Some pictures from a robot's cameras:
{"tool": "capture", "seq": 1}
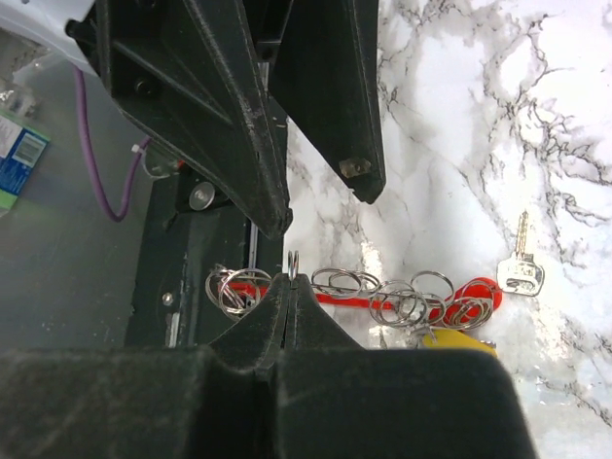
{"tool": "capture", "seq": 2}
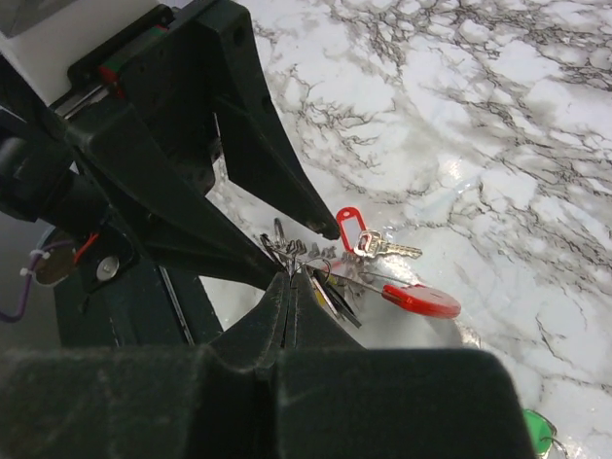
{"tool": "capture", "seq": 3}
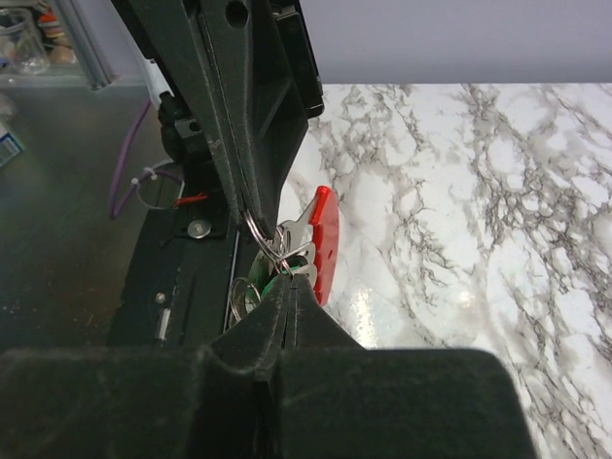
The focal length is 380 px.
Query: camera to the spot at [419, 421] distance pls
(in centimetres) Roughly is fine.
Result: 3 centimetres.
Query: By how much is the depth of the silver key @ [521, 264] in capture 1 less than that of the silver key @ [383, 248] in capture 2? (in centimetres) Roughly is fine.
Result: 8 centimetres.
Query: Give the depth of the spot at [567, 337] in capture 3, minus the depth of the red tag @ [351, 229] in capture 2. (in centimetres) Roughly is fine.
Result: 7 centimetres.
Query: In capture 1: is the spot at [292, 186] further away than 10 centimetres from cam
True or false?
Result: True.
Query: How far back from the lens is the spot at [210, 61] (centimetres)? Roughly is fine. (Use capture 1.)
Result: 11 centimetres.
